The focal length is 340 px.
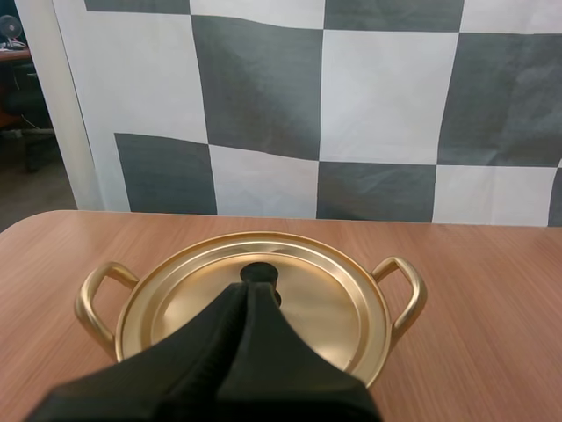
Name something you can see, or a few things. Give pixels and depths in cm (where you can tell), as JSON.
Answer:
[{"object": "black knob", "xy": [260, 273]}, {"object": "gold pot", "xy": [400, 295], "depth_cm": 34.2}]

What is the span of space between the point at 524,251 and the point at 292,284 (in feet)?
1.079

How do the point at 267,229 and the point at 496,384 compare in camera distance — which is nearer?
the point at 496,384

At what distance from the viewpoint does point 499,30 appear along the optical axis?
38.5 cm

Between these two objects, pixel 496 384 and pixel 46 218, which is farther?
pixel 46 218

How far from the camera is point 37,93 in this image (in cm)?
244.4

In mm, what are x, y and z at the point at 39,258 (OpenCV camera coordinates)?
(-282, 56, 386)

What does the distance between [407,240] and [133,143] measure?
1.321 feet

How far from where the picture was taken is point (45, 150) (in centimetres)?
268.4

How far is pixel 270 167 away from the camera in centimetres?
46.1

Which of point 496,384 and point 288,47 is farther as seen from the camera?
point 288,47

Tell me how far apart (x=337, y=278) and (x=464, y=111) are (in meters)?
0.306

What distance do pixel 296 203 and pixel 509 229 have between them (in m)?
0.287

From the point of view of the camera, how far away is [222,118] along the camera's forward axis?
447 millimetres

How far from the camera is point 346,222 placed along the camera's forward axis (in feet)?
1.527

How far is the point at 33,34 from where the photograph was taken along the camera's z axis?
0.429 m

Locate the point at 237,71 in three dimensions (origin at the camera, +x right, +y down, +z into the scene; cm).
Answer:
(-6.1, -17.1, 42.0)

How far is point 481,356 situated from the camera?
0.278 m
